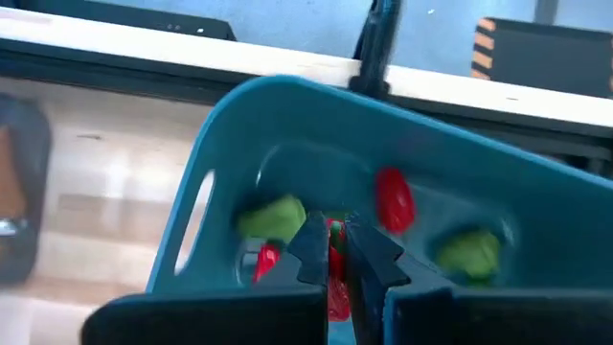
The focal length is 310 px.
Tell me the distance from the viewpoint to the point at (361, 152).
(A) 0.330 metres
(B) 0.192 metres
Answer:
(B)
Depth to the point at (272, 214), please.
(A) 0.376 metres
(B) 0.183 metres
Answer:
(B)
Does the camera see the point at (251, 106) at a greater distance than the point at (370, 327)?
(A) No
(B) Yes
Answer:
(B)
For this image, determine the depth of the point at (477, 238).
(A) 0.314 metres
(B) 0.192 metres
Answer:
(B)
Please determine how far apart the point at (370, 327) and the point at (272, 214) are.
(A) 0.080 metres
(B) 0.119 metres
(C) 0.054 metres
Answer:
(B)
Estimate, in the real 3D scene, the distance from the point at (295, 56) to the point at (251, 106).
(A) 0.080 metres
(B) 0.022 metres
(C) 0.042 metres
(D) 0.011 metres
Answer:
(A)
